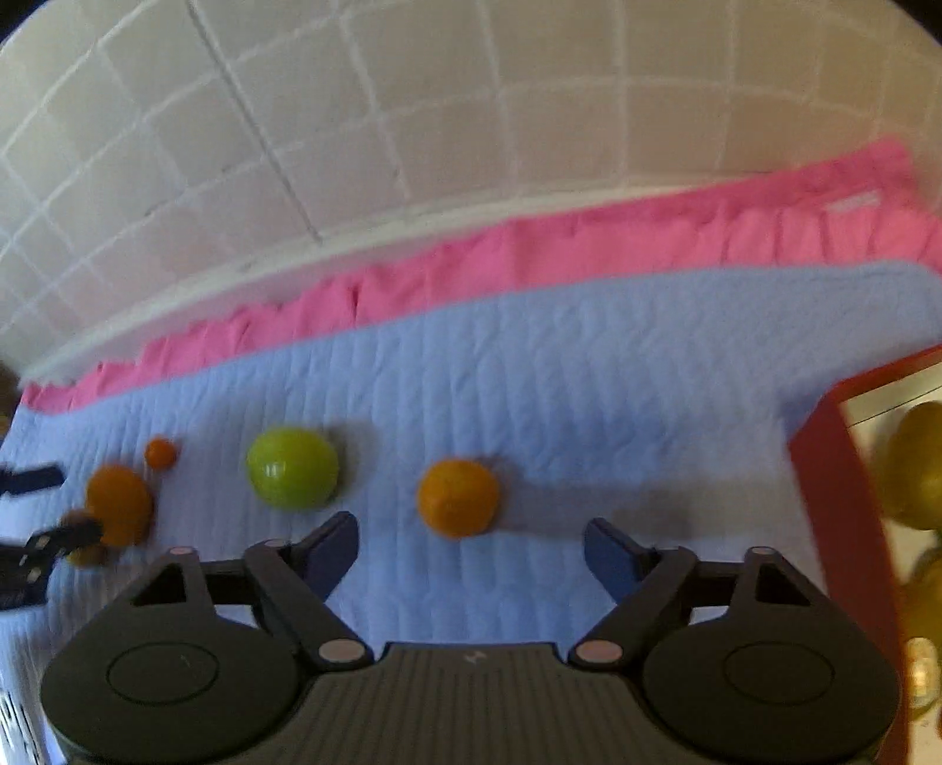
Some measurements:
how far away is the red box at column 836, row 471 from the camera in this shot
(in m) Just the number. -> 0.140
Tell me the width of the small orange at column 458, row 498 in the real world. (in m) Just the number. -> 0.038
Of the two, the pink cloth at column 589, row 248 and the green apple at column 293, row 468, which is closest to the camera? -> green apple
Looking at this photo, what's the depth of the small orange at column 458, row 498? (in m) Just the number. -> 0.191
